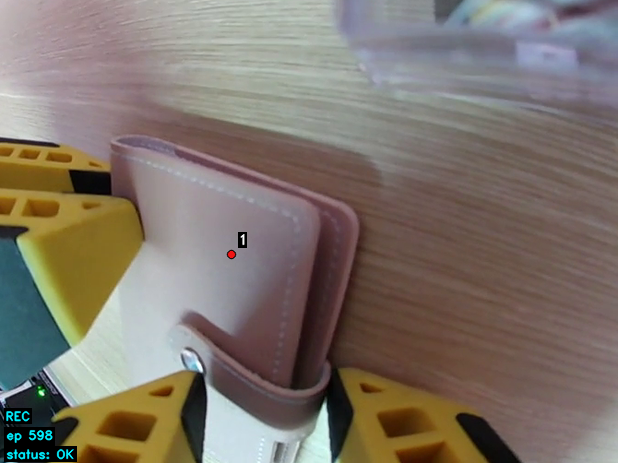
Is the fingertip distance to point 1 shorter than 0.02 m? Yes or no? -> No
